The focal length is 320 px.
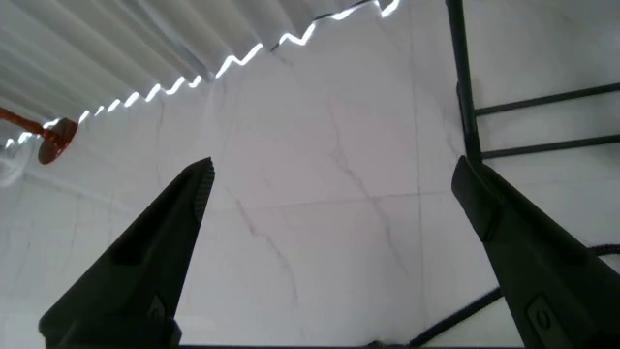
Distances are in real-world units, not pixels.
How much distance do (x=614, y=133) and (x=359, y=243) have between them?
26.66 inches

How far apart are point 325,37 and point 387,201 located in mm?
831

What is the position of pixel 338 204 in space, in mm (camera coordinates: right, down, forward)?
(101, 91, 1005)

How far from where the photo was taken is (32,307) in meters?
1.453

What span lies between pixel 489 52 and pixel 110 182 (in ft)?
5.795

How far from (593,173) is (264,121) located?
1057 millimetres

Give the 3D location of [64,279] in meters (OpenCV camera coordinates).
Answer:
(-1.116, 0.481, 1.441)

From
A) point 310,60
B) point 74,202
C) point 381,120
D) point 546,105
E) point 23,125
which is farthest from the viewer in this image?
point 23,125

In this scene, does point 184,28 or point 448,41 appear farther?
point 184,28

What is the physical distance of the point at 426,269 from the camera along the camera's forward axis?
2.654ft

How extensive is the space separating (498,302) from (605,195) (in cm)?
34.3

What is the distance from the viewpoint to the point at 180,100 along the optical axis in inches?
66.22

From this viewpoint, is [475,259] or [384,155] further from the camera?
[384,155]

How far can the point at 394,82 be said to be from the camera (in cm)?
111.2

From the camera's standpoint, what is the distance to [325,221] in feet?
3.277

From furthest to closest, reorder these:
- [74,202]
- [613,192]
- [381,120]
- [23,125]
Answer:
[23,125]
[74,202]
[381,120]
[613,192]

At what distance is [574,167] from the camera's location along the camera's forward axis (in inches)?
29.73

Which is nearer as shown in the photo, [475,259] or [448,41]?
[475,259]

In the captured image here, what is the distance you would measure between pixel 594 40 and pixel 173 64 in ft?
5.351

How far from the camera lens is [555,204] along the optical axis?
74.1 centimetres

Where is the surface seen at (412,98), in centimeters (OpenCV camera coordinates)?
(35.2, -25.7, 105.2)

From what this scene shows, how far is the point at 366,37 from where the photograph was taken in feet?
4.167

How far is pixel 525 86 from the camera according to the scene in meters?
0.893
